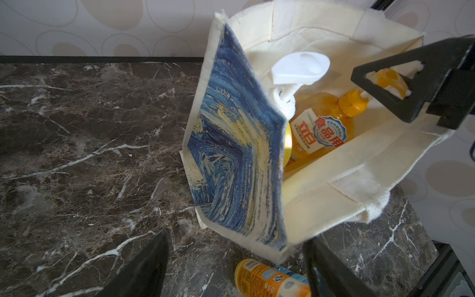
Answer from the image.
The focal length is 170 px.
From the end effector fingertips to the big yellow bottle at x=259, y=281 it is 17.9 cm.
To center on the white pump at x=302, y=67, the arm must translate right.
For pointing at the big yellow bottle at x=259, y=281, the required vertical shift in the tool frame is down.
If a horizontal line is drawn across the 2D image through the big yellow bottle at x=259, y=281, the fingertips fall above it.
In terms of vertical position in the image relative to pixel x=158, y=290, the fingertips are further up.
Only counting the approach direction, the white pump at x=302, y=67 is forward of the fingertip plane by 6.5 cm.
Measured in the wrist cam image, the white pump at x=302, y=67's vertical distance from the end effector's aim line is 8.3 cm up.
